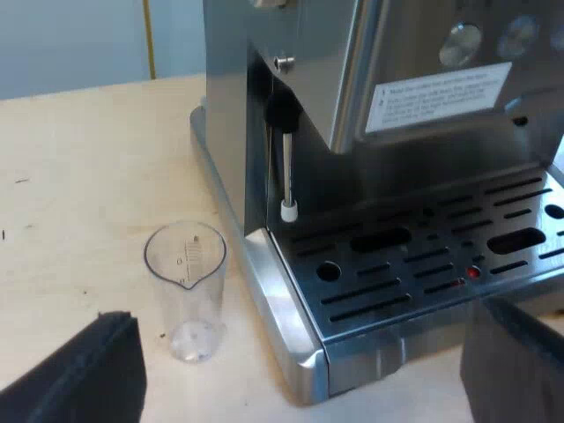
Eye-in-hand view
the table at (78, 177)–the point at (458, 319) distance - 38 centimetres
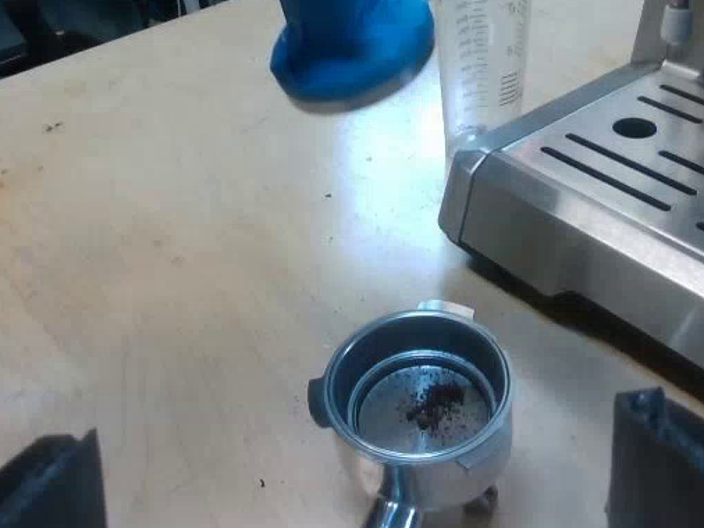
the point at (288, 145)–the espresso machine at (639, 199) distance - 23 centimetres
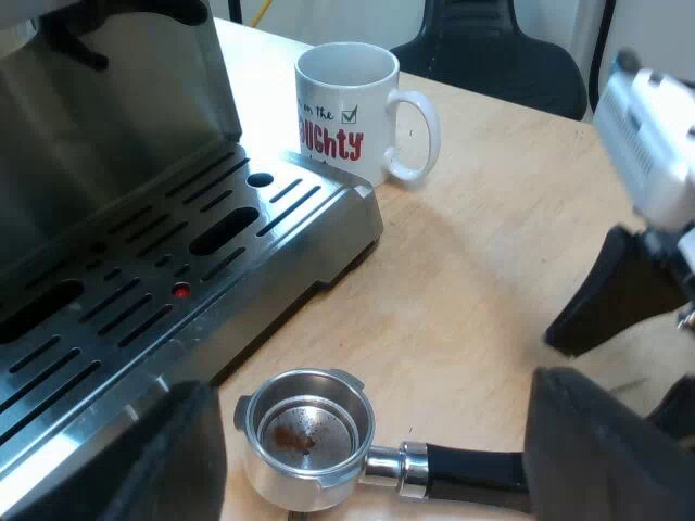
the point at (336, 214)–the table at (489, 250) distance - 13 centimetres
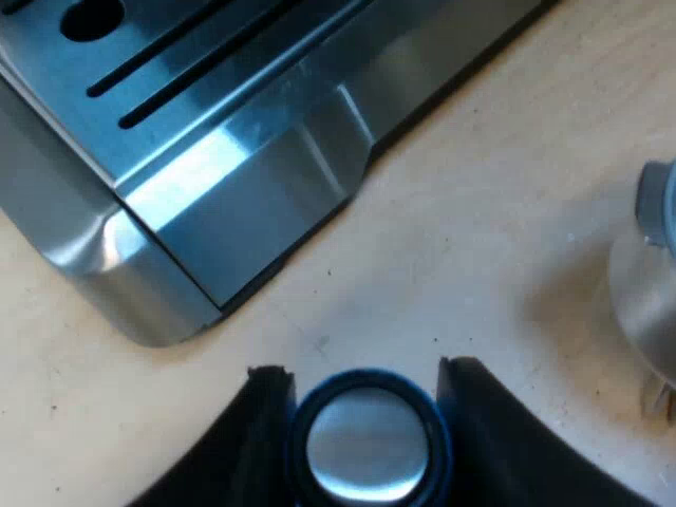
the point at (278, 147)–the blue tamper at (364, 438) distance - 9 centimetres
